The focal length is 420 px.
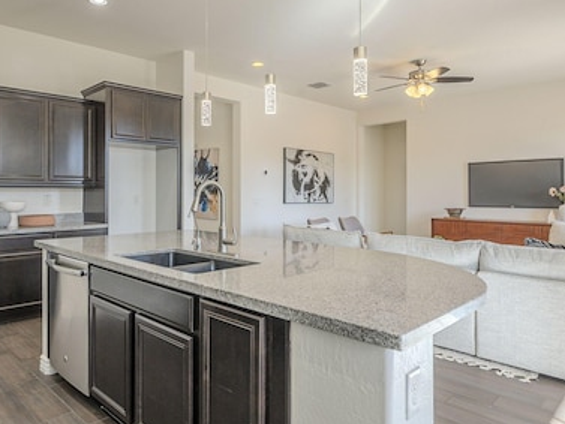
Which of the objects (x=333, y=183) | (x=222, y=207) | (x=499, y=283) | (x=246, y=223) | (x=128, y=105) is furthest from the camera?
(x=333, y=183)

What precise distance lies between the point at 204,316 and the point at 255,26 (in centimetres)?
356

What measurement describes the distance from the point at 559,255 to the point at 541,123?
469 cm

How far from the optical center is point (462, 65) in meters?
5.83

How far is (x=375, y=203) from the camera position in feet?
31.4

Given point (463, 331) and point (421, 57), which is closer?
point (463, 331)

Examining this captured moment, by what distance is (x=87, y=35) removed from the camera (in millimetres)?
4361

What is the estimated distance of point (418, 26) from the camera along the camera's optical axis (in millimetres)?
4370

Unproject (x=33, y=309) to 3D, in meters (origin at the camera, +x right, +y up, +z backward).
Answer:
(-2.42, -0.94, -3.94)

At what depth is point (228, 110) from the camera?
6.91 meters

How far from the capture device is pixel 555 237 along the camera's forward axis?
5546 millimetres

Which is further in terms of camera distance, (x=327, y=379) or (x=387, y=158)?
(x=387, y=158)

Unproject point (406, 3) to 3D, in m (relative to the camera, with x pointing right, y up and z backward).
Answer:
(1.10, 1.88, -3.83)

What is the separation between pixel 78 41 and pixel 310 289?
4470 mm

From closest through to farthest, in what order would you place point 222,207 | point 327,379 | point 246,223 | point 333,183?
point 327,379 < point 222,207 < point 246,223 < point 333,183

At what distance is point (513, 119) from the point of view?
717cm

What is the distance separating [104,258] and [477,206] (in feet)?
22.2

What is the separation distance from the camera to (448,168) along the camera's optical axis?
783cm

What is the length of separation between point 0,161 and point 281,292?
11.9 ft

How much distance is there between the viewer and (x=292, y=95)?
7.41 metres

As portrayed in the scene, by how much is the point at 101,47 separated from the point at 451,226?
19.5ft

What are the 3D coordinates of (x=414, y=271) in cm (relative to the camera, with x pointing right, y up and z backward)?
(54, -24, -186)

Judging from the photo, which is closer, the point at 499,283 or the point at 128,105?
the point at 499,283
